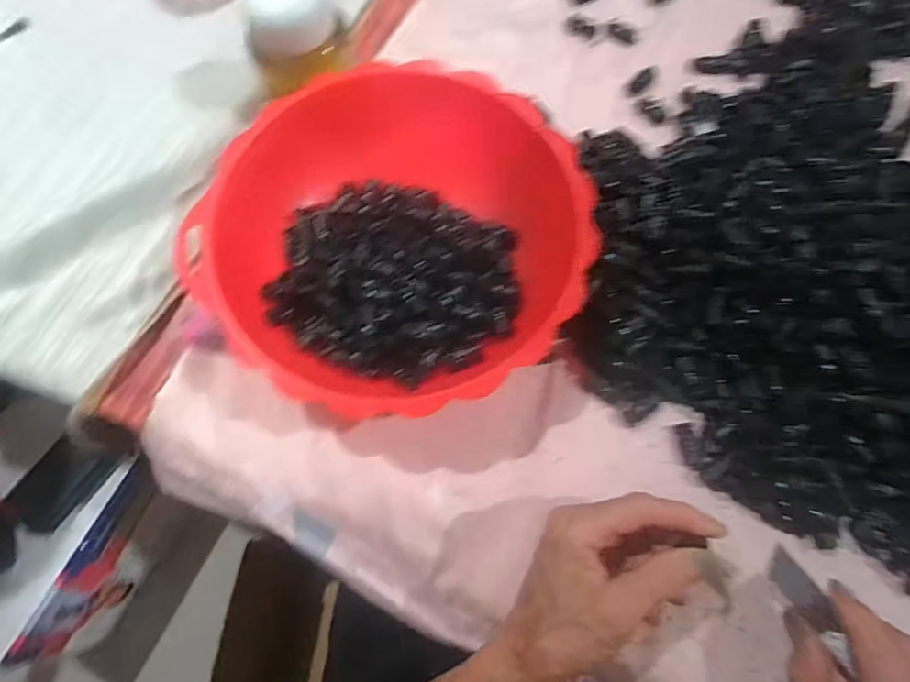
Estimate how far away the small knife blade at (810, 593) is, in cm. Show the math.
Opposite edges: (772, 554), (842, 631)
Real size ≈ 5.8 cm
Apparent size = √((842 - 772)² + (631 - 554)²) = 104 px
Focal length ≈ 540 px
Depth = focal length × real size / apparent size = 540 × 5.8 / 104 = 30.1 cm
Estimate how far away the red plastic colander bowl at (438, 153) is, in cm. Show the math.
Opposite edges: (174, 240), (599, 240)
Real size ≈ 29.6 cm
Apparent size = 599 - 174 = 425 px
Depth = focal length × real size / apparent size = 540 × 29.6 / 425 = 37.6 cm
